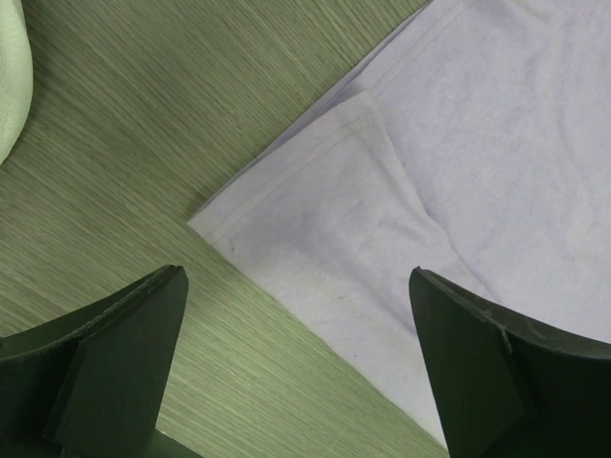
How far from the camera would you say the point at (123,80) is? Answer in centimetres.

I'd estimate 21.1 centimetres.

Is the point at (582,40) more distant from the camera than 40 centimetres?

No.

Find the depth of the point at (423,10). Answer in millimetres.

250 millimetres or so.

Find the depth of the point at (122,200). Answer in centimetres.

The depth is 22.1 centimetres.

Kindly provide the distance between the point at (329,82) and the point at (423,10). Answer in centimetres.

It comes to 8.0 centimetres.

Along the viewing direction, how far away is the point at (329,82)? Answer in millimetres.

Close to 242 millimetres.

